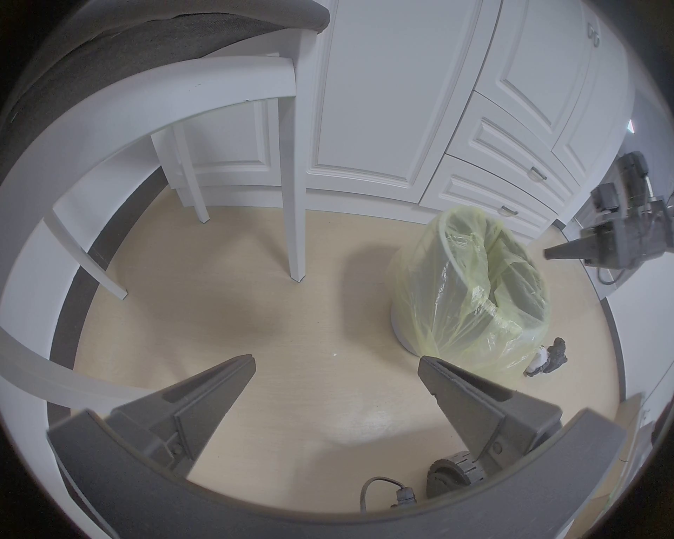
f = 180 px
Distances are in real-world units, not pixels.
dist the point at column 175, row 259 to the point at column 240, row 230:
7.9 in
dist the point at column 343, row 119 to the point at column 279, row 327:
18.6 in
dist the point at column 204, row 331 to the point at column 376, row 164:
22.3 in
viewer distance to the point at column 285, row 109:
5.6 in
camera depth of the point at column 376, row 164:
17.0 in
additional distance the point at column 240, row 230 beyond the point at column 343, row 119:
5.6 in
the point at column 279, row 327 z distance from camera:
13.7 in
